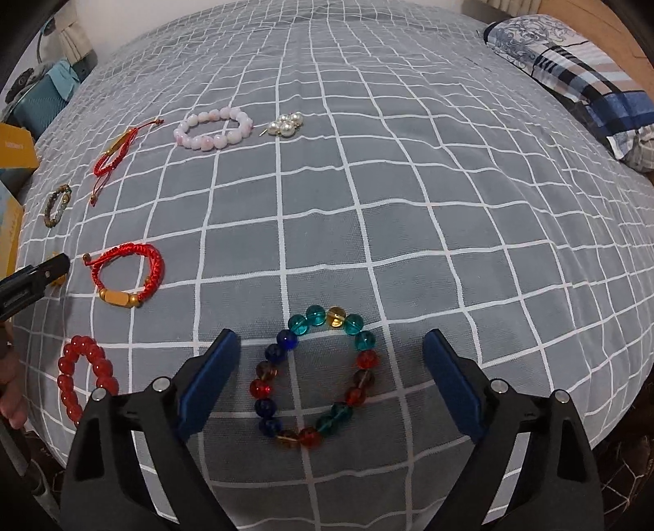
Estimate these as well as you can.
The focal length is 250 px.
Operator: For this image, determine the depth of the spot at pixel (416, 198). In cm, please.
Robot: 15.7
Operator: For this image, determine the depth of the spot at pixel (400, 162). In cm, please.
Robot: 17.1
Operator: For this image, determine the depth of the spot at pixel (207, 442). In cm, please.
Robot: 8.8
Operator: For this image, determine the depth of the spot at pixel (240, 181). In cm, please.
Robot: 16.0
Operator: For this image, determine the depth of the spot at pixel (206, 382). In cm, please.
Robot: 7.7
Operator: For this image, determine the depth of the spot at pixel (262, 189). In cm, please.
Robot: 15.8
